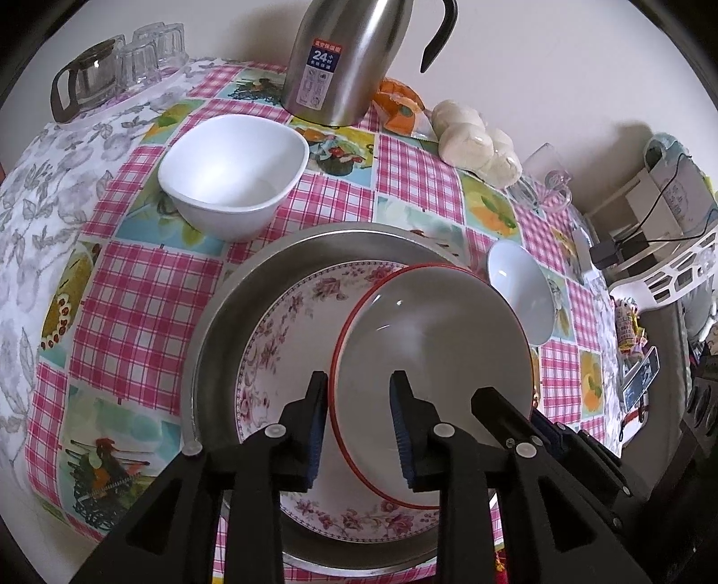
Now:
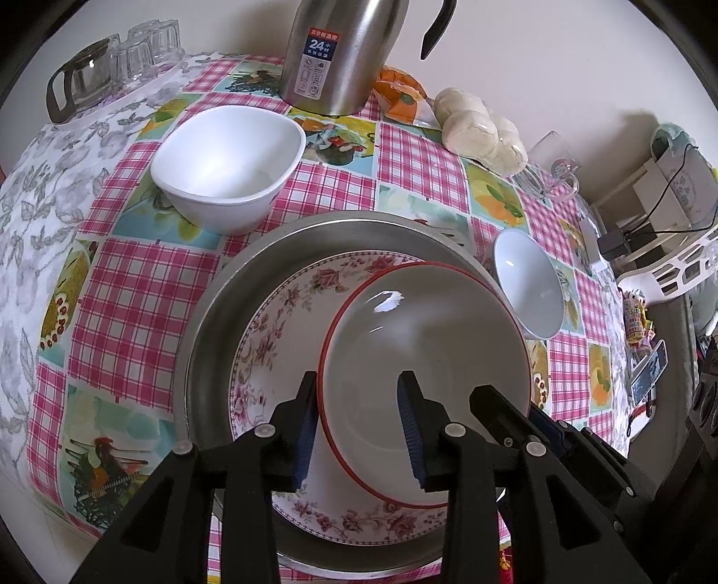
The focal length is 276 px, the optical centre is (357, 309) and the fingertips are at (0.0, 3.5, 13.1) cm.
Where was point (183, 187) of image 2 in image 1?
[188, 193]
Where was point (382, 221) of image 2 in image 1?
[382, 232]
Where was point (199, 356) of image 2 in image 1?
[206, 358]
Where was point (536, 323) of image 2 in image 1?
[529, 330]
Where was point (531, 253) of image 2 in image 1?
[524, 263]
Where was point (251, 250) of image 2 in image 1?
[258, 257]
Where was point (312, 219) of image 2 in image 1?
[317, 229]
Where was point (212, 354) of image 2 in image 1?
[218, 358]
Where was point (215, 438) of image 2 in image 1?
[220, 439]
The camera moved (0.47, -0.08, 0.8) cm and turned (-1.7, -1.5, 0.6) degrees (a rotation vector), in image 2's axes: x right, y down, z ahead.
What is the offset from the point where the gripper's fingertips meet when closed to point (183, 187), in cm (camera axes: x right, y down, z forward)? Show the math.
In image 1: (188, 193)
Lens distortion: too large to triangulate
Depth ≈ 17.8 cm
Right of the camera ≈ -14.4 cm
Down from the camera ≈ -10.0 cm
From the fingertips = (right, down, depth) − fingertips = (-14.4, -10.0, 17.8) − (0.0, 3.5, 13.1) = (-14.4, -13.5, 4.7) cm
Between the fingers? no
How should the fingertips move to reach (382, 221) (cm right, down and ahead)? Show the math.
In image 1: (382, 232)
Lens distortion: small
Corrected for the turn = (382, 232) rotated by (1.7, 1.5, -0.6) degrees = (389, 223)
Parallax in x = 389 − 382 = 7 px, too small to triangulate
Depth ≈ 17.3 cm
Right of the camera ≈ 1.6 cm
Down from the camera ≈ -5.7 cm
From the fingertips = (right, down, depth) − fingertips = (1.6, -5.7, 17.3) − (0.0, 3.5, 13.1) = (1.6, -9.2, 4.2) cm
Between the fingers? no
